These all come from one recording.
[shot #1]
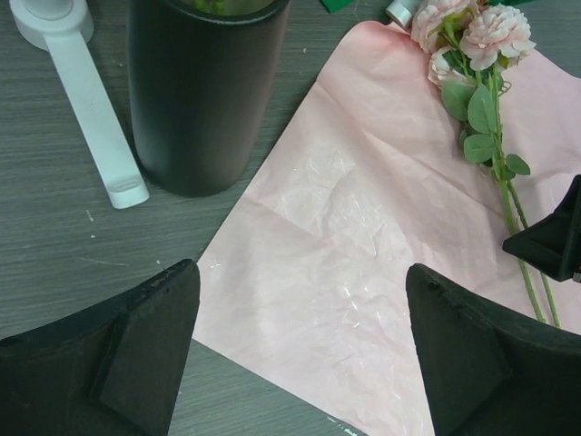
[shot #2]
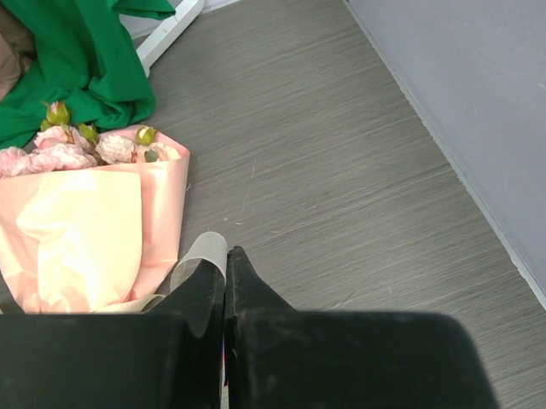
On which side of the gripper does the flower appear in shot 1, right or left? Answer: Right
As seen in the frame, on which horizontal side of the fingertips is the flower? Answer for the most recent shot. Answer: Left
